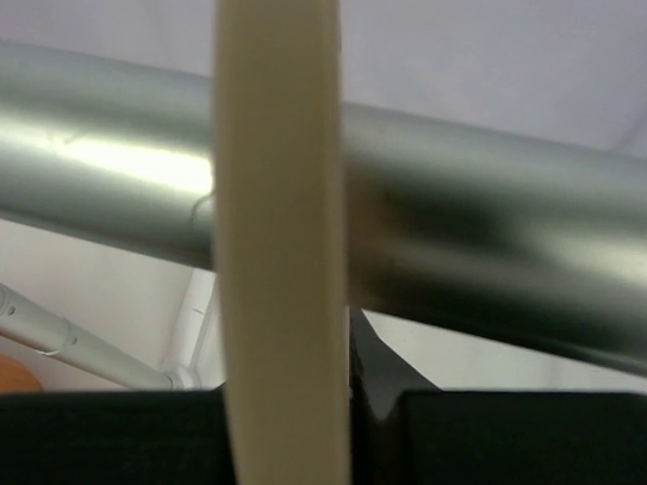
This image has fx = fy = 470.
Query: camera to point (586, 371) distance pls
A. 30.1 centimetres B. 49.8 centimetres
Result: B
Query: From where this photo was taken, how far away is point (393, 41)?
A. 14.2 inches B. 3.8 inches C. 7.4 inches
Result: A
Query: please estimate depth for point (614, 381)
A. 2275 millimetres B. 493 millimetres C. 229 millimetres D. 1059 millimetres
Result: B
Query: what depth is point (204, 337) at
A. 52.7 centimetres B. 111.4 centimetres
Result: A
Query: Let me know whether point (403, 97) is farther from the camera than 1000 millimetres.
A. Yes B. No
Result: B
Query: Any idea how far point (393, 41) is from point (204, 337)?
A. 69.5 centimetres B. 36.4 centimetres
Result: B
